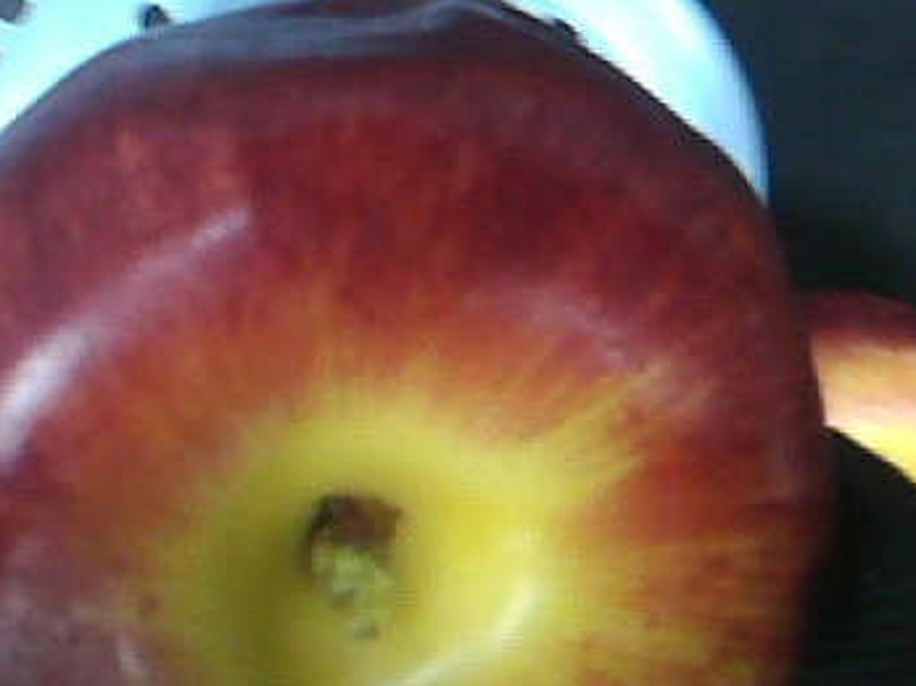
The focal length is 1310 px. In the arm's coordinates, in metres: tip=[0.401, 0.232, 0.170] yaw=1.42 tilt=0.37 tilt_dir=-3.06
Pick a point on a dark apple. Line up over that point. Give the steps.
Dark apple: pixel (349, 455)
Where the gripper would land: (360, 513)
Error right in the picture ≈ 0.000 m
Error up in the picture ≈ 0.011 m
Picture right, in the arm's axes = (cos(yaw), sin(yaw)) = (cos(1.42), sin(1.42)) = (0.150, 0.989)
Picture up, in the arm's axes = (-sin(yaw), cos(yaw)) = (-0.989, 0.150)
Move = error right × picture right + error up × picture up = 0.000 × (0.150, 0.989) + 0.011 × (-0.989, 0.150) = (-0.011, 0.002) m
New position = tip + move = (0.401, 0.232) + (-0.011, 0.002) = (0.390, 0.234) m
Length of the move = √((-0.011)² + 0.002²) = 0.011 m
Lined up already (within 0.02 m)? 0.011 < 0.02, so yes
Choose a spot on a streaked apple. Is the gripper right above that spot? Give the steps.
Streaked apple: pixel (909, 381)
Where the gripper would land: (360, 513)
Error right in the picture ≈ 0.117 m
Error up in the picture ≈ -0.015 m, after correcting for the viewing angle (in raw pixels, the point is above the landing spot)
Picture right, in the arm's axes = (cos(yaw), sin(yaw)) = (cos(1.42), sin(1.42)) = (0.150, 0.989)
Picture up, in the arm's axes = (-sin(yaw), cos(yaw)) = (-0.989, 0.150)
Move = error right × picture right + error up × picture up = 0.117 × (0.150, 0.989) + (-0.015) × (-0.989, 0.150) = (0.032, 0.113) m
New position = tip + move = (0.401, 0.232) + (0.032, 0.113) = (0.433, 0.345) m
Length of the move = √(0.032² + 0.113²) = 0.117 m
Lined up (within 0.02 m)? 0.117 ≥ 0.02, so no
